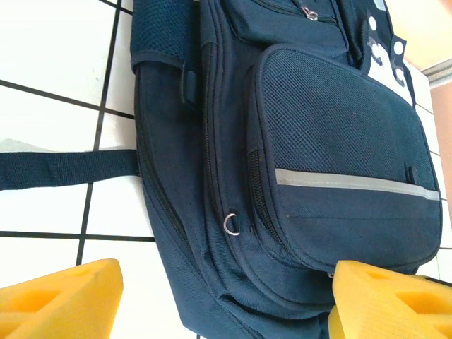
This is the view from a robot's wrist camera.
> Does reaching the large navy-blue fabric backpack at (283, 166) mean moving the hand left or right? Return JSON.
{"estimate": "right"}
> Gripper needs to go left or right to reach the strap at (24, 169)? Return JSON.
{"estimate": "left"}
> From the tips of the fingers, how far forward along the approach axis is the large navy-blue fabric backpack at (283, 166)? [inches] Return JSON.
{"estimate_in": 3.3}
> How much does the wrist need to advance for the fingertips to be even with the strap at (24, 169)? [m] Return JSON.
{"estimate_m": 0.097}
